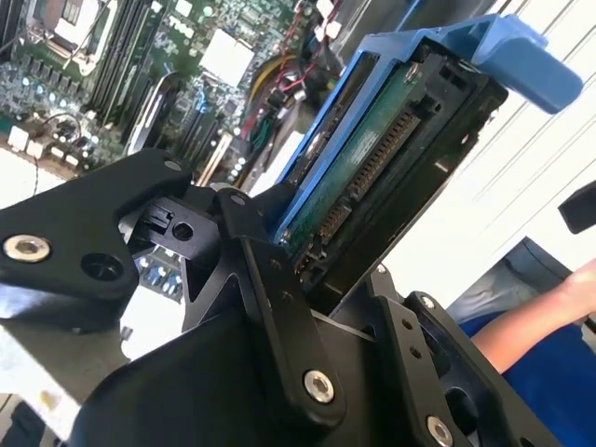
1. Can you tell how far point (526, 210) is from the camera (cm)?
49.4
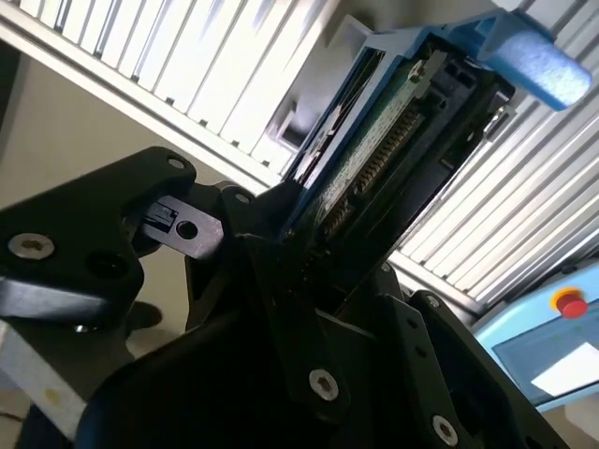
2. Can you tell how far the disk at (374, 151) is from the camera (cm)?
10.0
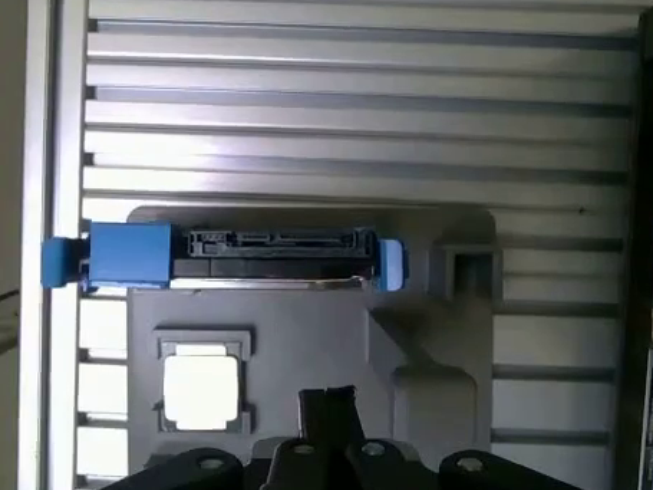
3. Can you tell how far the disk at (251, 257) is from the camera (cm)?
18.5
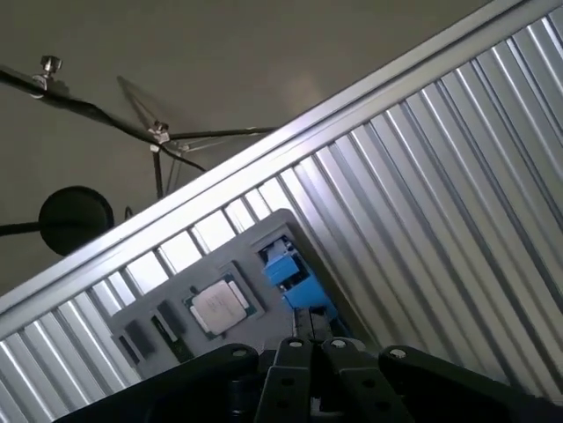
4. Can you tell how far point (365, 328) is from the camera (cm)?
34.3
